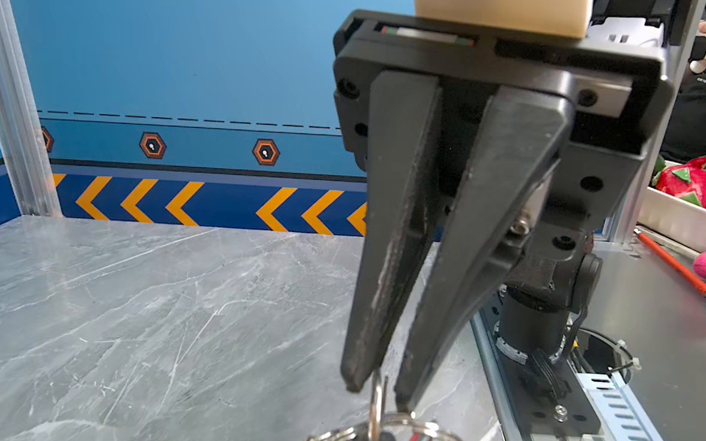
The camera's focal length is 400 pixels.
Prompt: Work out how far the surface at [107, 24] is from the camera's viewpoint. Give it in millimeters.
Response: About 653 millimeters.

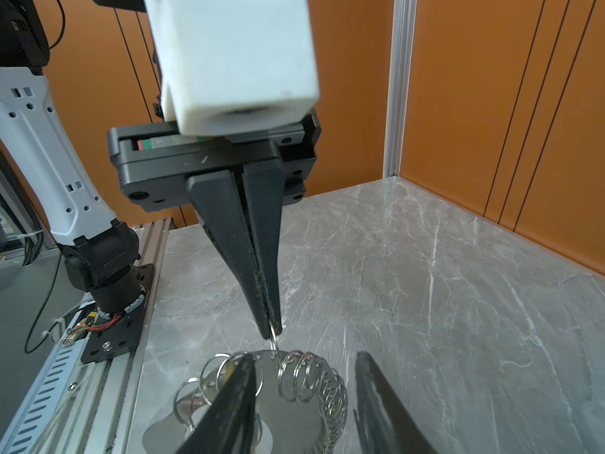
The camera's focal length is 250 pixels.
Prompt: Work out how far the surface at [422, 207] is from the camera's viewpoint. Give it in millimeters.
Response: About 651 millimeters.

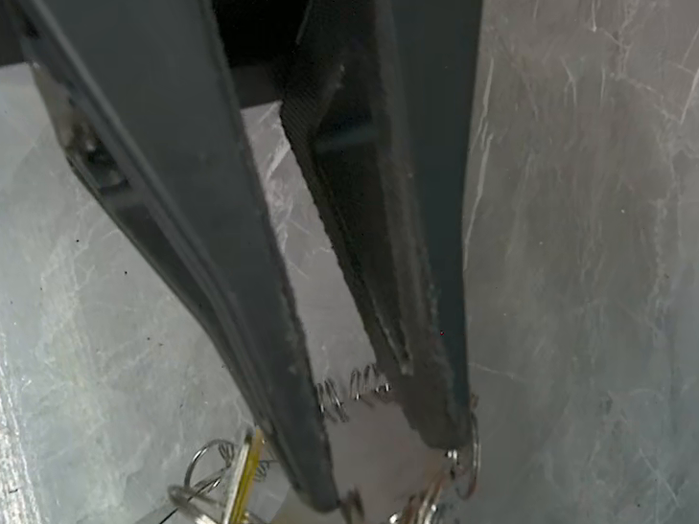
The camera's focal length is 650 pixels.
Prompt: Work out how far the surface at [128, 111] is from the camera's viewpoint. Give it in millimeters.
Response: About 78 millimeters.

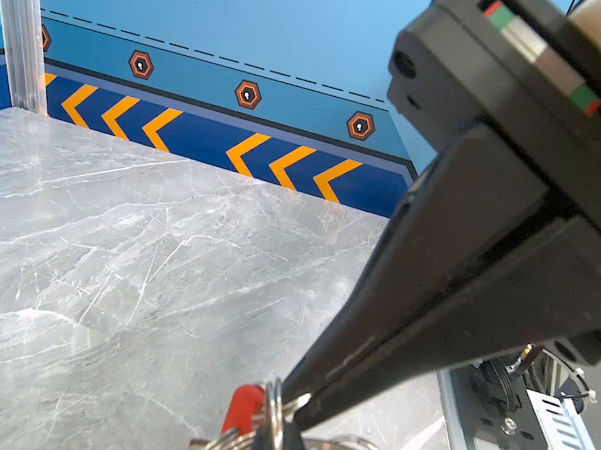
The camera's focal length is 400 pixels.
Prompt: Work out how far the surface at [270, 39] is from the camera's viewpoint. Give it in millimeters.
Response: About 630 millimeters.

